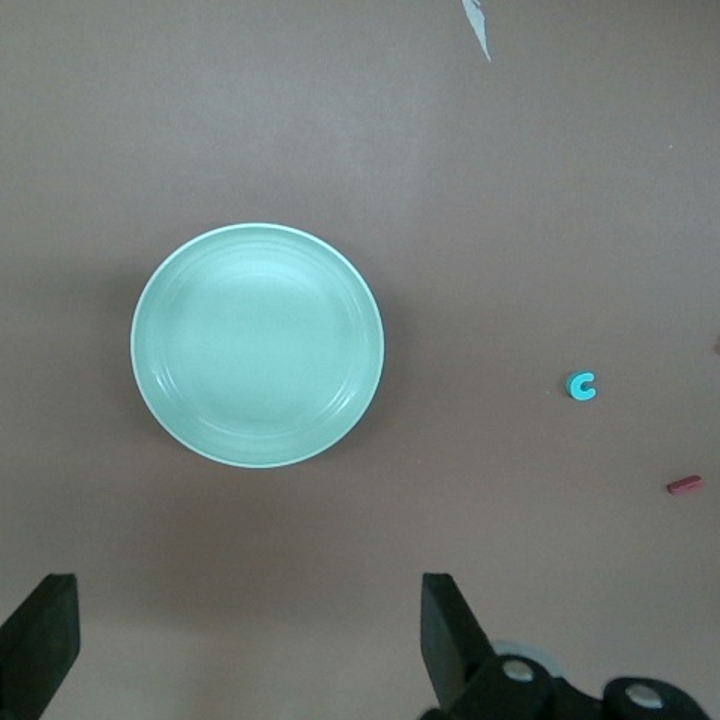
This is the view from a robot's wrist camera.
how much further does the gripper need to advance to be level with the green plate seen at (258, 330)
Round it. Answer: 31 centimetres
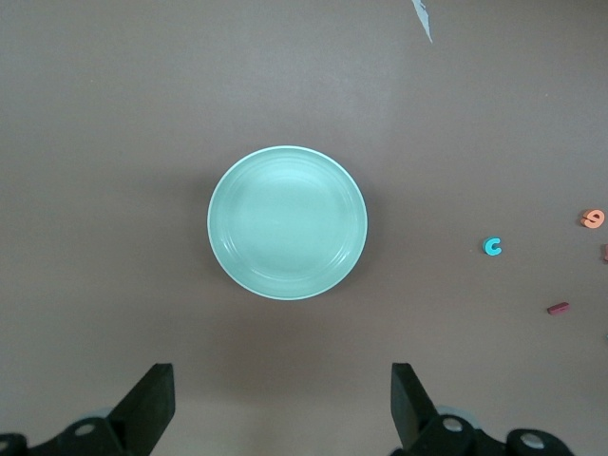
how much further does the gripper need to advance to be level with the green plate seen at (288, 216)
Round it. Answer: 31 centimetres
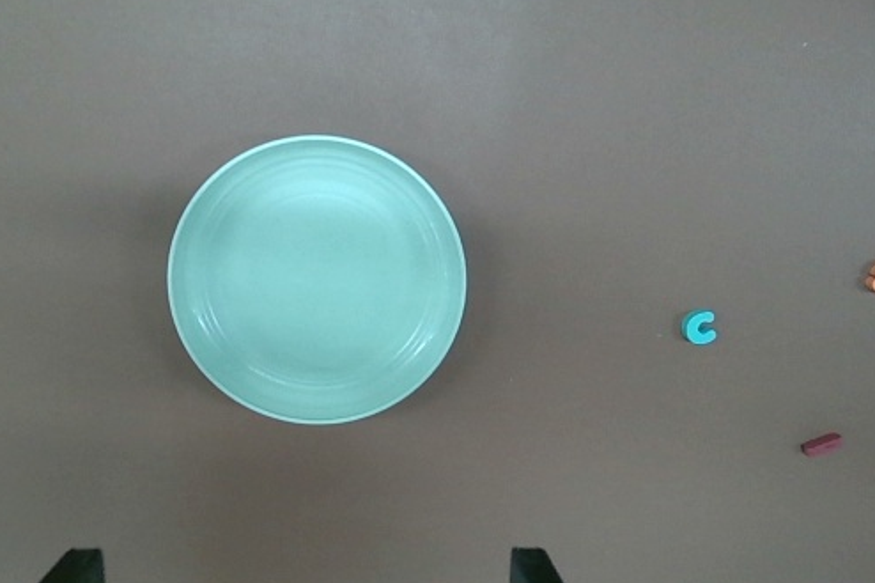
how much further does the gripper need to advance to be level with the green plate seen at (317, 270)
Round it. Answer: 31 centimetres
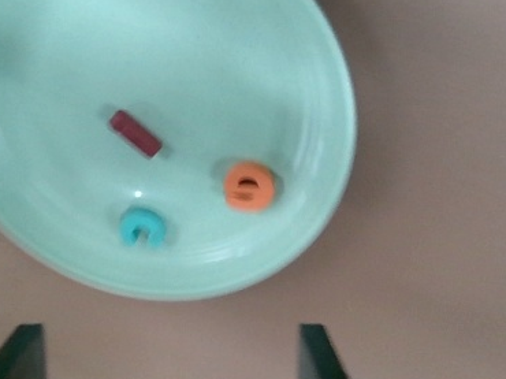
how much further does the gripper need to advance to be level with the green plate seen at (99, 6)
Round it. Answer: 9 centimetres
